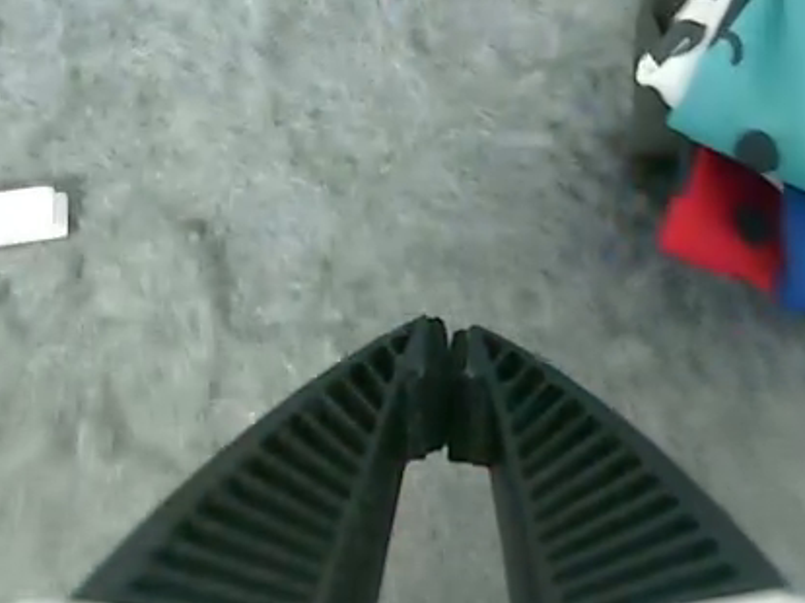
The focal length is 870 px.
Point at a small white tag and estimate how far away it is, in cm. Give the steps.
Pixel: (8, 216)
Edges: (12, 191), (19, 243)
Span in pixels = sqrt((19 - 12)**2 + (243 - 191)**2) = 52 px
Real span ~ 1.3 cm
Distance from the camera = focal length * real span / span in pixels = 870 * 1.3 / 52 = 21.8 cm
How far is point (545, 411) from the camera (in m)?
0.114
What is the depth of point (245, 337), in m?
0.210
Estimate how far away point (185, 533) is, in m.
0.089
